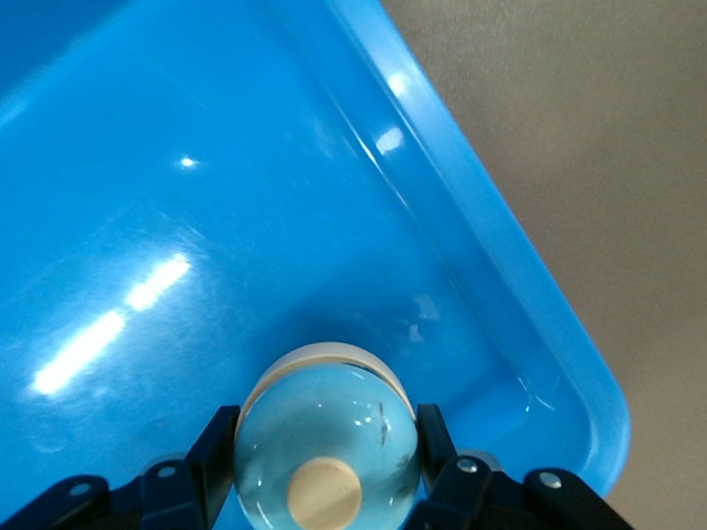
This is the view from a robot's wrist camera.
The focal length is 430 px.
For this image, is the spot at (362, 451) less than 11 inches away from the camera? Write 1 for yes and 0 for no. 1
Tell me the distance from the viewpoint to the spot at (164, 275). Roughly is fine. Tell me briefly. It's roughly 7 inches from the lens.
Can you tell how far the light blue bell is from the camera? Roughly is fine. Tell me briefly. It's about 5 inches away.
